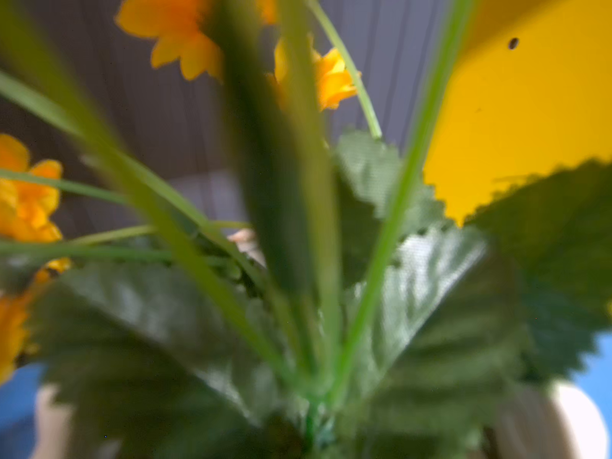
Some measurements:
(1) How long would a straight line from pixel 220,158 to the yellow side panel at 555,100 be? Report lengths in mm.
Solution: 266 millimeters
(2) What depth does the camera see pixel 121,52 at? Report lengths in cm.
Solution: 19.8 centimeters
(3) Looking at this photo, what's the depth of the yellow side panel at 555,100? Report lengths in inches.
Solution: 5.9 inches
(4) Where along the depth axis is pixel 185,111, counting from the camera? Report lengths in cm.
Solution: 23.6 centimeters
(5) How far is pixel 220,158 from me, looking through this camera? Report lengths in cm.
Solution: 27.3 centimeters
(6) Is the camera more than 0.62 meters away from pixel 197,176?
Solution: No
